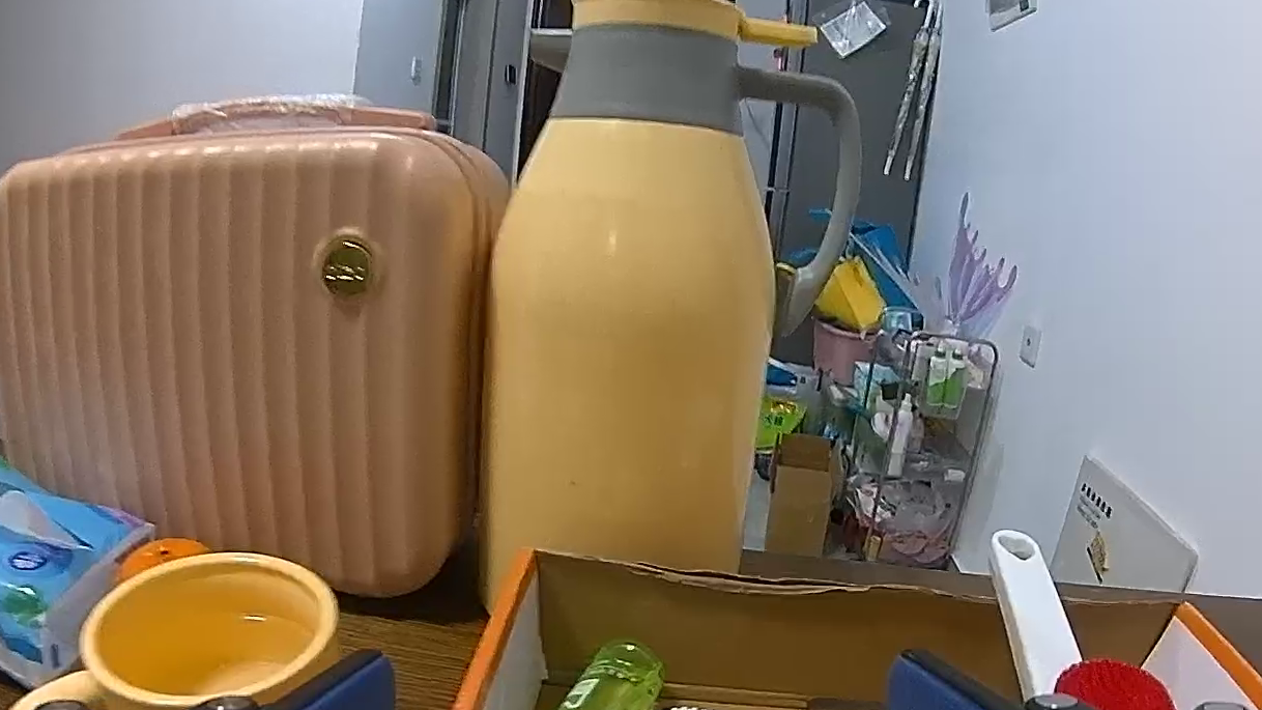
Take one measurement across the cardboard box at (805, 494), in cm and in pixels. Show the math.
Physical size ≈ 17.6 cm
Edges: (770, 491), (834, 497)
Size in the image = sqrt((834 - 770)^2 + (497 - 491)^2) = 64 px
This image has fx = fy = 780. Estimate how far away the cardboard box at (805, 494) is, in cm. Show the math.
Distance from the camera = focal length * physical size / size in the image = 780 * 17.6 / 64 = 214.5 cm
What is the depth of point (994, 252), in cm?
190.2
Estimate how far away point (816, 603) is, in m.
0.325
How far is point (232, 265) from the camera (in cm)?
31.1
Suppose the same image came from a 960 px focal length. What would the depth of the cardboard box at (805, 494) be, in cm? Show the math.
Distance from the camera = focal length * physical size / size in the image = 960 * 17.6 / 64 = 264.0 cm
